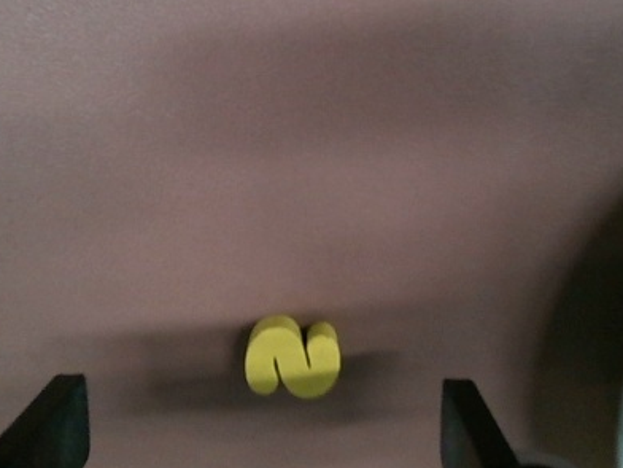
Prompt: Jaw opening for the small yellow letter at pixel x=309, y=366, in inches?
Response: 0.9

